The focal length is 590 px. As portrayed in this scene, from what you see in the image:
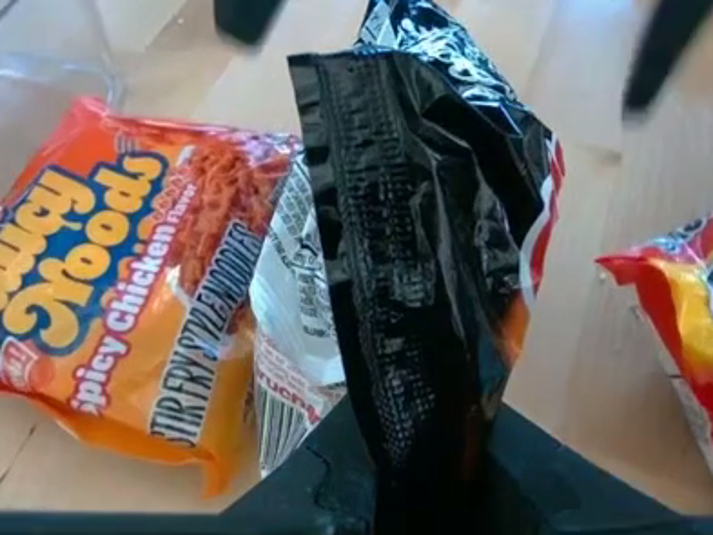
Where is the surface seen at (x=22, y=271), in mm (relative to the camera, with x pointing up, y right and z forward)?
(-1, -101, 176)

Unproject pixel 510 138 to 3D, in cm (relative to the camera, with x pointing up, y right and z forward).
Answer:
(1.7, 2.1, 8.0)

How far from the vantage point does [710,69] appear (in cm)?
27.2

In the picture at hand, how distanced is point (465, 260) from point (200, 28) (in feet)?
0.935

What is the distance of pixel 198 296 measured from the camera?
0.563ft

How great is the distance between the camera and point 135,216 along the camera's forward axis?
0.189 m

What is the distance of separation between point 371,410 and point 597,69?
25.9 centimetres

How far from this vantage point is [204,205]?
0.189m

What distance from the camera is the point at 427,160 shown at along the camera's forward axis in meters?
0.071

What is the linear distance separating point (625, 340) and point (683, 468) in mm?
44

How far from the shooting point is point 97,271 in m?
0.177

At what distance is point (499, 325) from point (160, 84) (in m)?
0.259

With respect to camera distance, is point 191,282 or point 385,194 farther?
point 191,282

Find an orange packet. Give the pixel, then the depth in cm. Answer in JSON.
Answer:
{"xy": [78, 303], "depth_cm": 17.1}

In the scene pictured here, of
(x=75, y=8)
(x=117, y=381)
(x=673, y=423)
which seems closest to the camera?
(x=117, y=381)

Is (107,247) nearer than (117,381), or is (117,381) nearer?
(117,381)

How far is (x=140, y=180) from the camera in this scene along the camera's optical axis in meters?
0.197

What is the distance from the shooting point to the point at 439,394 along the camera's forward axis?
70mm
